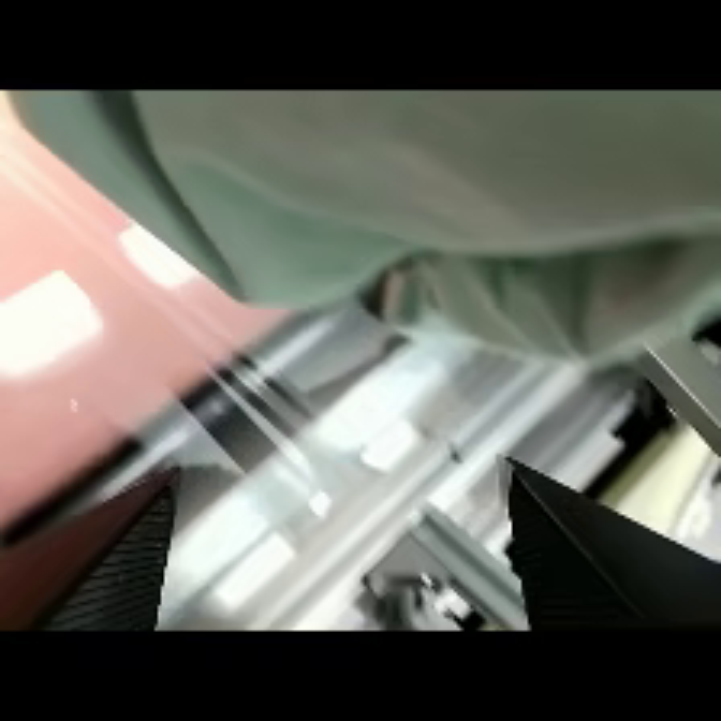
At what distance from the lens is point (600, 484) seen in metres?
0.691

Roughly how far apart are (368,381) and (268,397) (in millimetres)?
48

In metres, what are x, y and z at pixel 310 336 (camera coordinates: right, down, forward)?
(-0.009, -0.013, 0.278)

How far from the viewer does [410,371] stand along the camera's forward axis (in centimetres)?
33.1

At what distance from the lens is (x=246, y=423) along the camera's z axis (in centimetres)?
28.1

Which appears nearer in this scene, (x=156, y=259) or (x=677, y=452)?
(x=156, y=259)

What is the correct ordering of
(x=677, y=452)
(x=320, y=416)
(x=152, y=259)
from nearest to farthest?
(x=152, y=259) < (x=320, y=416) < (x=677, y=452)

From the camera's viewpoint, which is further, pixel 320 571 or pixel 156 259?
pixel 320 571

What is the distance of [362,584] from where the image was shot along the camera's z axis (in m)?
0.394

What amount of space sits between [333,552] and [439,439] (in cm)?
7.7

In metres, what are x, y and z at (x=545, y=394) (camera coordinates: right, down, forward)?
(0.127, 0.013, 0.468)

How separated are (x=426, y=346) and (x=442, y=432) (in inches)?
2.78

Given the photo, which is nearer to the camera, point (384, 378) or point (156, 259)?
point (156, 259)

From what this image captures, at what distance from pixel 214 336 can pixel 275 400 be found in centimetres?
4.3

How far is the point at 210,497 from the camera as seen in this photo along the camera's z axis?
28.1 cm

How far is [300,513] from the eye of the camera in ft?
1.075

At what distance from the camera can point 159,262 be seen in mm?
222

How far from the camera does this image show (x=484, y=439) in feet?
1.417

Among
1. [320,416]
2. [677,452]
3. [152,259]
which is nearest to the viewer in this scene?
[152,259]

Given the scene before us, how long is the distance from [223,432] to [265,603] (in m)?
0.110

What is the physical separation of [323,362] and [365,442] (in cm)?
5.9

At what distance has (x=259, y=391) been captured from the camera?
0.278 m

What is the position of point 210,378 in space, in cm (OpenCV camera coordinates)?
(-4.2, 0.2, 26.1)
